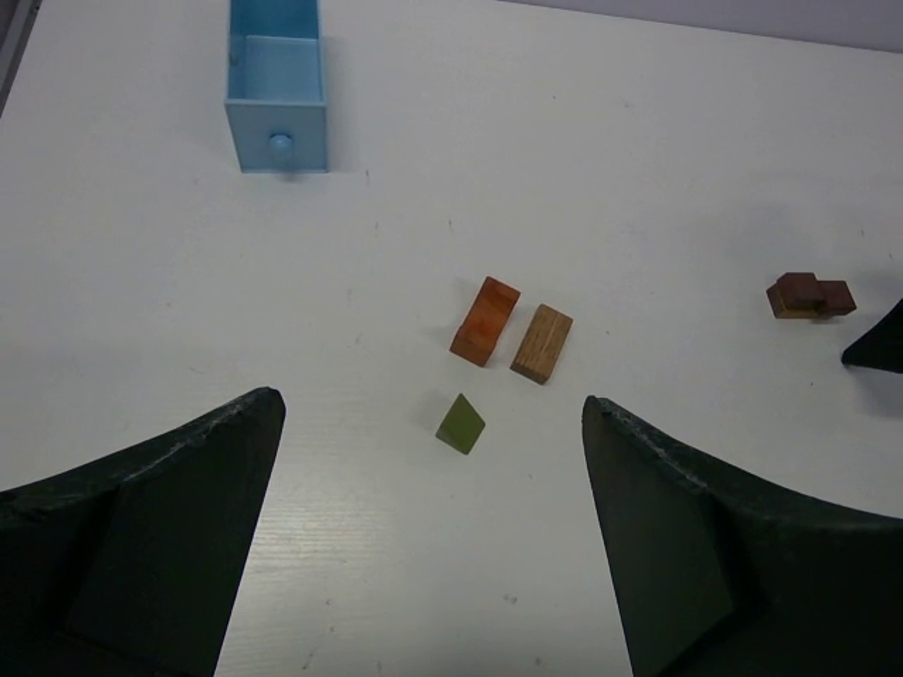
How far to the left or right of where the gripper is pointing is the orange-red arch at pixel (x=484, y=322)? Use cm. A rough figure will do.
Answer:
right: 3 centimetres
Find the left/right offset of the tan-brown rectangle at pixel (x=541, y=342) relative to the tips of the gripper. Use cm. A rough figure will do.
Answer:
right: 7 centimetres
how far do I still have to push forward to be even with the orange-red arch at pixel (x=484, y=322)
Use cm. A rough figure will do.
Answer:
20 centimetres
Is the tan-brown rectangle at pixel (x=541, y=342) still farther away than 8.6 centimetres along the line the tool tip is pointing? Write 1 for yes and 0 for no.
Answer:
1
